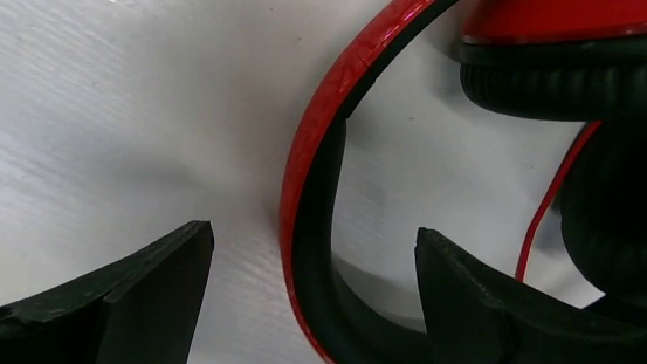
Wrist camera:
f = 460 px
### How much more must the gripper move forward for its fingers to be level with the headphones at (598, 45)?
1.5 cm

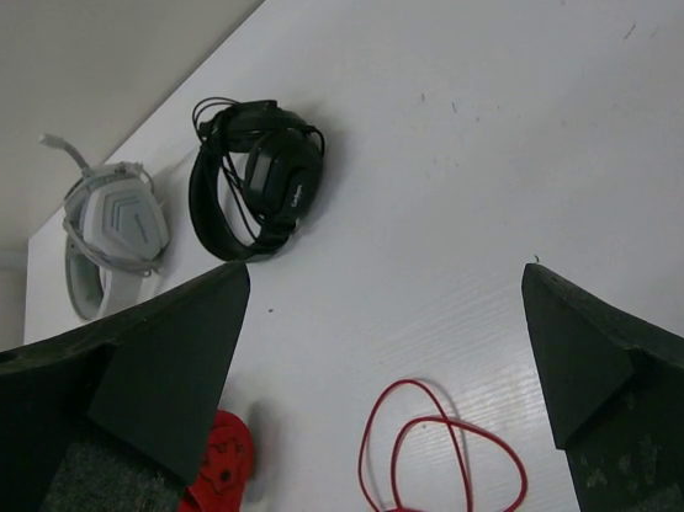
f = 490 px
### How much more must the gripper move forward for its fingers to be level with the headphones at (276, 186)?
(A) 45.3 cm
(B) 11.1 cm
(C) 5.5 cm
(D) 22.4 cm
(D) 22.4 cm

